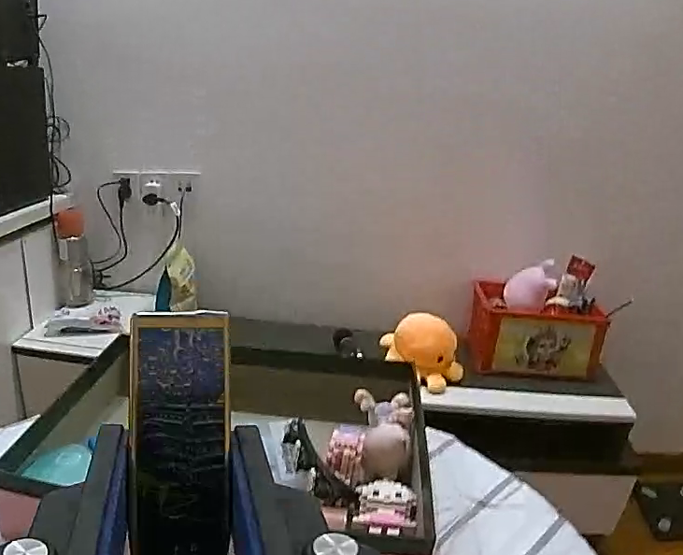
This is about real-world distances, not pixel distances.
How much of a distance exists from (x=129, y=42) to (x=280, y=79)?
1.343 ft

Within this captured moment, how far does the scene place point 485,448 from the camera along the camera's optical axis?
1.18 metres

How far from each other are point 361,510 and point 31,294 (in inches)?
46.32

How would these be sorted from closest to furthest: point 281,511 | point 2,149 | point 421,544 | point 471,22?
1. point 281,511
2. point 421,544
3. point 2,149
4. point 471,22

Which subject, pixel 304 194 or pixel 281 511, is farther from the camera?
pixel 304 194

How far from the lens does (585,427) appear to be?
117.7 cm

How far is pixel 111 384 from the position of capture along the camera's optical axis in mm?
483

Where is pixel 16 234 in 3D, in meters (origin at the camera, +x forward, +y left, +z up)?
(1.178, 0.743, 0.108)

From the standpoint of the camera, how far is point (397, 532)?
33.9 cm

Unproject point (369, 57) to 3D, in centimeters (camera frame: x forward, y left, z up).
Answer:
(132.9, -9.0, 52.5)

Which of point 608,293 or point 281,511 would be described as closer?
point 281,511

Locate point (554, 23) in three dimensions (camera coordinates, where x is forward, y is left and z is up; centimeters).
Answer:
(128.5, -57.4, 61.7)

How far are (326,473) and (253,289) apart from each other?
3.842 feet

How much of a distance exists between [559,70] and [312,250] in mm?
797

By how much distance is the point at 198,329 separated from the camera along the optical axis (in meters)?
0.11

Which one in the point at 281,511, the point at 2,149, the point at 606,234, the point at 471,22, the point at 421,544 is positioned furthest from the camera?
the point at 606,234

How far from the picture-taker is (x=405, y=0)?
128.8 cm

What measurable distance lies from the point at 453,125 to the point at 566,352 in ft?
1.94

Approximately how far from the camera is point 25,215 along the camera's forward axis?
1.22 meters

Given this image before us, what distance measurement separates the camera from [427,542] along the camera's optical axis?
28.9 cm

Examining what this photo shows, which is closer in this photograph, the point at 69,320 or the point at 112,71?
the point at 69,320

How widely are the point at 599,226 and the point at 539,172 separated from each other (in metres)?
0.22

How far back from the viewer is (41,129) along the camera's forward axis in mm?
1298
